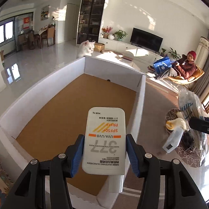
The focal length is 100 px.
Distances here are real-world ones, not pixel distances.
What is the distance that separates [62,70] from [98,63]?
0.18 meters

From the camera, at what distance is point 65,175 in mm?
63

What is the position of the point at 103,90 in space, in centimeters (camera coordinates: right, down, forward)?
(-0.5, -6.2, 43.2)

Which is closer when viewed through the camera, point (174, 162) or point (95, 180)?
point (174, 162)

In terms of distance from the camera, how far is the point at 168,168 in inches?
2.49

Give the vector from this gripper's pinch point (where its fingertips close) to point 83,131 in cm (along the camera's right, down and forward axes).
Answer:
(-6.4, 3.6, 15.8)

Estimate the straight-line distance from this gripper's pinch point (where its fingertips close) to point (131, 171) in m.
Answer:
0.18

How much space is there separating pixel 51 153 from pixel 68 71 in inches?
12.82

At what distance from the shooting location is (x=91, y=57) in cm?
44.3

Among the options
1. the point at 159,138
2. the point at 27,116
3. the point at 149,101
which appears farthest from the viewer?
the point at 149,101

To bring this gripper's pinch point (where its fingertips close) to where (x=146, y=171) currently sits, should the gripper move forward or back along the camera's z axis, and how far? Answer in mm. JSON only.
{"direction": "back", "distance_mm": 62}

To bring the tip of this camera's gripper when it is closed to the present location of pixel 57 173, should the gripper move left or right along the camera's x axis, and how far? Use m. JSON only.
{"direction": "left", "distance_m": 0.036}

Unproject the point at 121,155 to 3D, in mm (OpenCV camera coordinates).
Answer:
(19, 59, 102)

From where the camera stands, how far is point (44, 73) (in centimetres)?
164.7

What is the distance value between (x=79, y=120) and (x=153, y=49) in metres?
3.03

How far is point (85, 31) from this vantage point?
267.0 centimetres

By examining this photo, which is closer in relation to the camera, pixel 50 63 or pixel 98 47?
pixel 50 63

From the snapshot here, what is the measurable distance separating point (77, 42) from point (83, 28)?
0.57 metres

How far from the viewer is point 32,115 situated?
0.28m

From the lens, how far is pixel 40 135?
9.78 inches

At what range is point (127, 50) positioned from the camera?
252.3 centimetres

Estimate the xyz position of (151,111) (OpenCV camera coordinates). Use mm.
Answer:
(208, 30, 399)

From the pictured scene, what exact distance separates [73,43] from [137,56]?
8.391ft

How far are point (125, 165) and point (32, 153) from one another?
26.4 cm

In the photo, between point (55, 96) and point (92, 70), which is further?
point (92, 70)

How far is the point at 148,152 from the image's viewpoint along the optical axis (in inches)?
10.51

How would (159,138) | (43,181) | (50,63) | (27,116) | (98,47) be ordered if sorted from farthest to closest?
(98,47), (50,63), (159,138), (27,116), (43,181)
